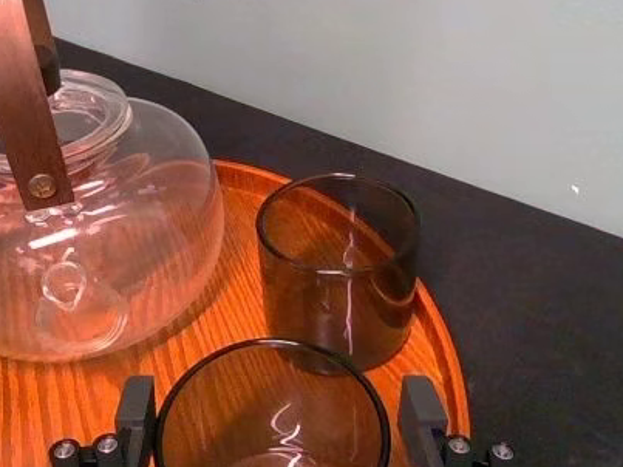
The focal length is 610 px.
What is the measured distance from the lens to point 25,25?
179mm

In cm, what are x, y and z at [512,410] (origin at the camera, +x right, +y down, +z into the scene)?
(7.8, 6.9, 24.8)

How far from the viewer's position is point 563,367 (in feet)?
0.867

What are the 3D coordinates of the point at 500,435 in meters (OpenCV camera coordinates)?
(0.071, 0.076, 0.239)

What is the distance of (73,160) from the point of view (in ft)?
0.744

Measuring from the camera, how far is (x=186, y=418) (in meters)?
0.189

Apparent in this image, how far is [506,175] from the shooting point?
0.370 metres

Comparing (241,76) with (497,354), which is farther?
(241,76)

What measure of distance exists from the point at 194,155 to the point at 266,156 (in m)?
0.137

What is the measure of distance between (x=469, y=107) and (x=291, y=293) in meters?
0.188

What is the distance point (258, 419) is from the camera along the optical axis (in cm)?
21.3

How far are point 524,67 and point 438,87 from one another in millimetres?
54

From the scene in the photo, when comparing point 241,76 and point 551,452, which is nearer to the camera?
point 551,452

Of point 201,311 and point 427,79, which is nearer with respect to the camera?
point 201,311

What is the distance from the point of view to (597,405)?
0.249 meters

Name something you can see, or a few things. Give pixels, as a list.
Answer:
- smoky brown glass (272, 433)

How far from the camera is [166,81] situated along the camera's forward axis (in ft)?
1.689

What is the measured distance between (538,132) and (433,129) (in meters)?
0.065
